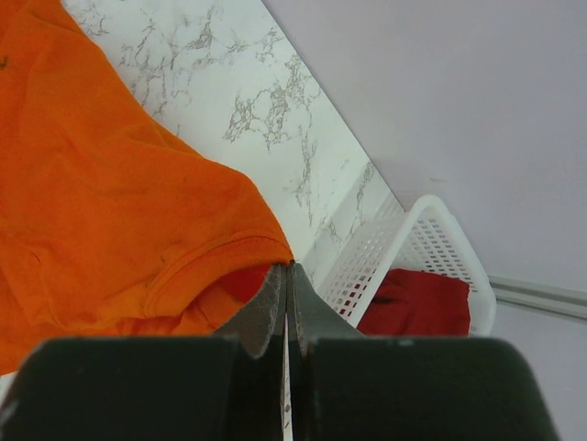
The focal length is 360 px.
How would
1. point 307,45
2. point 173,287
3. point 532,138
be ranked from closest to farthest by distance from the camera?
1. point 173,287
2. point 532,138
3. point 307,45

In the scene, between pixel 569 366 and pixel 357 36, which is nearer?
pixel 357 36

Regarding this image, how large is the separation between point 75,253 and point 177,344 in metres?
0.257

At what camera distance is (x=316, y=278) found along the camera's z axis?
44.4cm

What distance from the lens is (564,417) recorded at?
0.404m

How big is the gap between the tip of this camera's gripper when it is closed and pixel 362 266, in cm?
24.9

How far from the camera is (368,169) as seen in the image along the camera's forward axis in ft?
1.595

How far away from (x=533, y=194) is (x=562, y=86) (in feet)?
0.430

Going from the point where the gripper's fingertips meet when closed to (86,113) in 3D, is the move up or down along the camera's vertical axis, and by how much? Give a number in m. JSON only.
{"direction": "up", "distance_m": 0.097}

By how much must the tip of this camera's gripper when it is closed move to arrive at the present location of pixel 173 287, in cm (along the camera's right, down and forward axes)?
(-6.6, 1.7, 5.5)

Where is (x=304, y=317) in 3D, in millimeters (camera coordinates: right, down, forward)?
(3, 24, 88)

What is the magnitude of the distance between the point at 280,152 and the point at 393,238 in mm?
154

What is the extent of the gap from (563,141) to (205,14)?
34.7 cm

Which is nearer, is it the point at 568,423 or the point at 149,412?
the point at 149,412

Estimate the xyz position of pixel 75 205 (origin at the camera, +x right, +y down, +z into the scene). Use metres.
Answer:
(-0.152, -0.011, 0.250)

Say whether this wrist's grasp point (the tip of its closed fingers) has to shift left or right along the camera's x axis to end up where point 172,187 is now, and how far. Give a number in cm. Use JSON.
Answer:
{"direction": "left", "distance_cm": 7.6}

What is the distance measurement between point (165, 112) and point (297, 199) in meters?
0.171

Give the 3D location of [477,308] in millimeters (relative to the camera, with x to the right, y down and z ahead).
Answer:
(265, 124, 508)

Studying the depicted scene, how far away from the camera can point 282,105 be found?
15.73 inches

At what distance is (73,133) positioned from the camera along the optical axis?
24.7 centimetres

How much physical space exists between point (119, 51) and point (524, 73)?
335mm

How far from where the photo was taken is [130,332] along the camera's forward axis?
0.231 metres

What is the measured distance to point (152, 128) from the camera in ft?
0.833

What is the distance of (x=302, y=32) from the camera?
15.11 inches

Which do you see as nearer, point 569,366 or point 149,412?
point 149,412

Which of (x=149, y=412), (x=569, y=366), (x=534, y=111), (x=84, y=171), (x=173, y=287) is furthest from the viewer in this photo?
(x=569, y=366)

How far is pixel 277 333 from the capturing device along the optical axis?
79 millimetres
